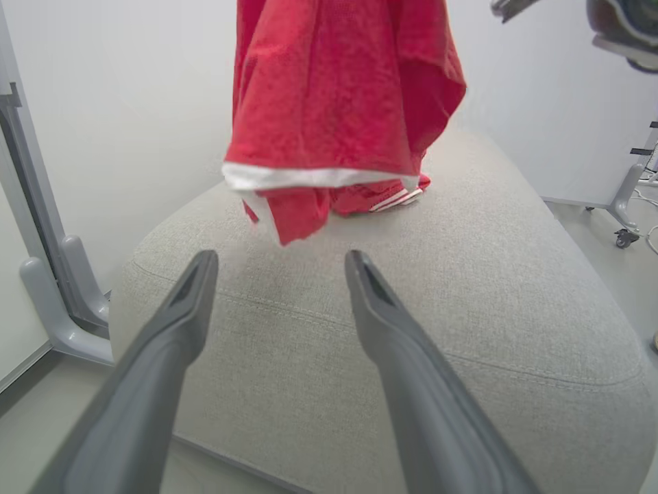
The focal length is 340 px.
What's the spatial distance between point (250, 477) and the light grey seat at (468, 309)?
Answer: About 40.8 centimeters
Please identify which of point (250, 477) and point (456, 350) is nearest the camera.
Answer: Point (456, 350)
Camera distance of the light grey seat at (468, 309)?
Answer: About 30.4 centimeters
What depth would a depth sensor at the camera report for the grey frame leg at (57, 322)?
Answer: About 55.3 centimeters
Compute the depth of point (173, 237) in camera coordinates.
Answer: About 38.2 centimeters
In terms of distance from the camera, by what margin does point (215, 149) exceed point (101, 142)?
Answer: About 40.9 centimeters
